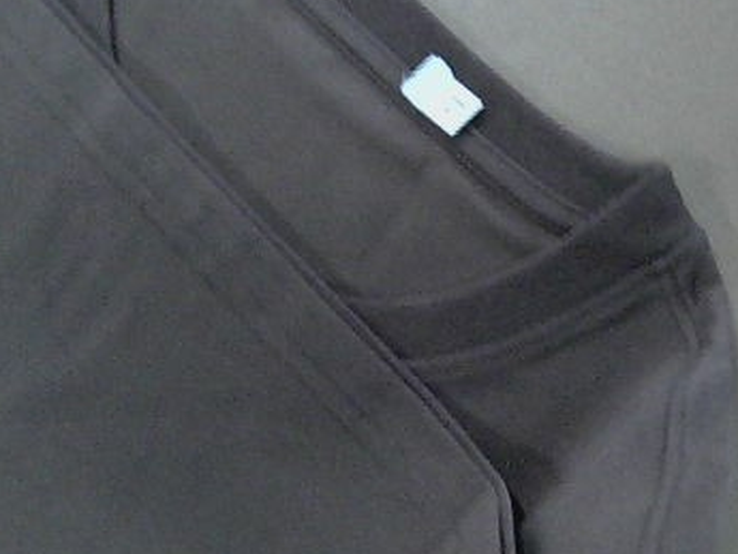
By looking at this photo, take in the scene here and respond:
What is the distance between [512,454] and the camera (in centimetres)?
25.6

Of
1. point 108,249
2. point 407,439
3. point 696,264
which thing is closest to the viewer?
point 696,264

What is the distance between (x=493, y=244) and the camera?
0.853 ft

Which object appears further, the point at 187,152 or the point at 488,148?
the point at 187,152

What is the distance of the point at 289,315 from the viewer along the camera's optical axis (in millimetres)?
276

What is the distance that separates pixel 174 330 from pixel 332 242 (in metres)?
0.053

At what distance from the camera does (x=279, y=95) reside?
277 mm

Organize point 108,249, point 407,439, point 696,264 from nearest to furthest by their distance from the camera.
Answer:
1. point 696,264
2. point 407,439
3. point 108,249

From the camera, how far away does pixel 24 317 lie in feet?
0.968

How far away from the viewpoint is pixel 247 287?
27.9 cm

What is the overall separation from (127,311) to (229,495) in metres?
0.060

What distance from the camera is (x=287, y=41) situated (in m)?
0.277

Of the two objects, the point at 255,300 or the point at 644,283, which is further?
the point at 255,300

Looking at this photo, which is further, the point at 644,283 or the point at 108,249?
the point at 108,249

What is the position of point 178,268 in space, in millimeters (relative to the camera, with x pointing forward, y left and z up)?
(285, 54, 2)

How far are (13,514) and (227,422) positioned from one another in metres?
0.071

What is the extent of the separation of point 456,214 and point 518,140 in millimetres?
25

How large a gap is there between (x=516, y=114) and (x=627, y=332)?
6.4 centimetres

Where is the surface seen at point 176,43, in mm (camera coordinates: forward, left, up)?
(285, 54, 65)

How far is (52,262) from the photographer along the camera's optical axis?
0.962 ft

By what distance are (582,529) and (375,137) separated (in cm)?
11.6

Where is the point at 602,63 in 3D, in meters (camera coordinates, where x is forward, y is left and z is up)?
(0.254, -0.060, 0.055)

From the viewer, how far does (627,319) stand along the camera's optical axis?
0.819 feet
